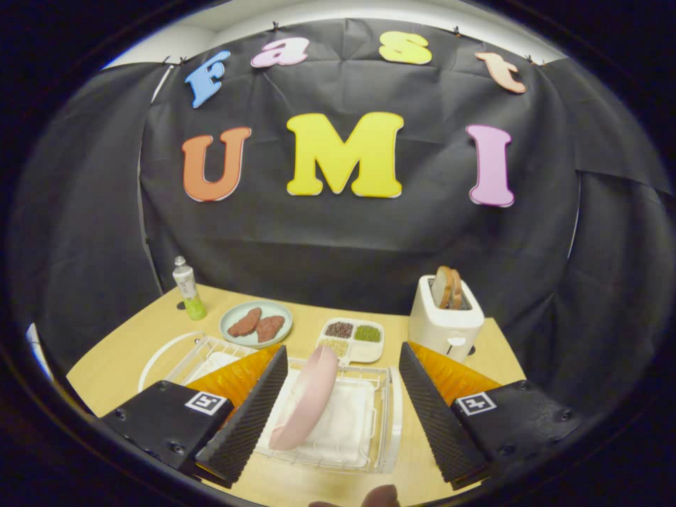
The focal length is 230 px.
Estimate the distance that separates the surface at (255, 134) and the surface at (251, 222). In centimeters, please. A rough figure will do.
34 cm
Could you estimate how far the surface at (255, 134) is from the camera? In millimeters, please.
600 mm
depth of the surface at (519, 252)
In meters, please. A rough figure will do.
0.61 m
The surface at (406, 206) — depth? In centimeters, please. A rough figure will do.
64 cm
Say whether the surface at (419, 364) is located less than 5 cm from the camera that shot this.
no
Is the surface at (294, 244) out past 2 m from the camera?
no
